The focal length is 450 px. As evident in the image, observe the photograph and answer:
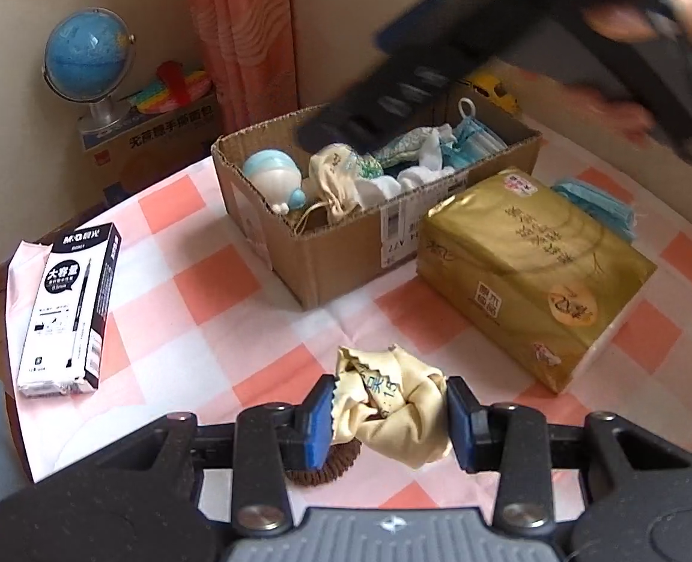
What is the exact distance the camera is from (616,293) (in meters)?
0.224

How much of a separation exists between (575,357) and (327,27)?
71.8 centimetres

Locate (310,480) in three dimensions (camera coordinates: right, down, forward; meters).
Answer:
(-0.021, 0.108, 0.226)

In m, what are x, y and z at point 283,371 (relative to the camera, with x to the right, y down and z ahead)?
(-0.040, 0.057, 0.278)

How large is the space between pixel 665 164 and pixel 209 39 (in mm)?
840

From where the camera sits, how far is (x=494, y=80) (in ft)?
1.467

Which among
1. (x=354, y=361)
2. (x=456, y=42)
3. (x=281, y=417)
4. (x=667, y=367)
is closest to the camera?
(x=281, y=417)

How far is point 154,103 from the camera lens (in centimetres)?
92.0

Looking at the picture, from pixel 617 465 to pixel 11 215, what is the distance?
1.359 metres

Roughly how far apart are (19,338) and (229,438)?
1.071 ft

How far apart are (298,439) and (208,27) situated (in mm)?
904

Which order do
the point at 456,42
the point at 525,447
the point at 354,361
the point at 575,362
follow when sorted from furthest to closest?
the point at 575,362 > the point at 354,361 > the point at 456,42 > the point at 525,447

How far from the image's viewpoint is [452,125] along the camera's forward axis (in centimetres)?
40.6

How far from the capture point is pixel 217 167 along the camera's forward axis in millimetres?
320

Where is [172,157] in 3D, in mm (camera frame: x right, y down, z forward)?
(-412, -286, 970)

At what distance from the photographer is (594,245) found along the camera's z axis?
248 millimetres

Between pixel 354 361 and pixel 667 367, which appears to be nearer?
pixel 354 361

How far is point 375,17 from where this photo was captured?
0.596 metres

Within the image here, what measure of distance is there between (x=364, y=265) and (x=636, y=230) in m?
0.251

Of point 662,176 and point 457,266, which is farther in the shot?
point 662,176

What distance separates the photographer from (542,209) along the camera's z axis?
269 mm

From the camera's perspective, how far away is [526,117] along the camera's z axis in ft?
1.527

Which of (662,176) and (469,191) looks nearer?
(469,191)
